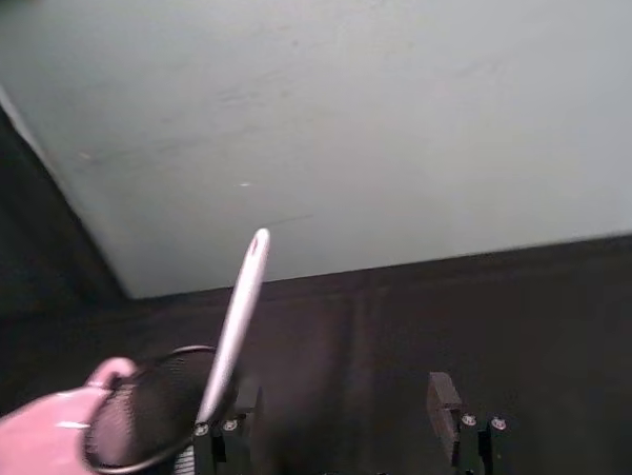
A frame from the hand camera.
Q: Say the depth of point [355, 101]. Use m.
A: 0.692 m.
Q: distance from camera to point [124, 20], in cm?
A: 70.5 cm.
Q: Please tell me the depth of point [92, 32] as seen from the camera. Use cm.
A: 72.7 cm.
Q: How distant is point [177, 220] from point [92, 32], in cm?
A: 38.0 cm.
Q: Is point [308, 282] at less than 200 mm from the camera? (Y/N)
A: N.
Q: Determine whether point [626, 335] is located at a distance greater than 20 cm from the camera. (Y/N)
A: Y.
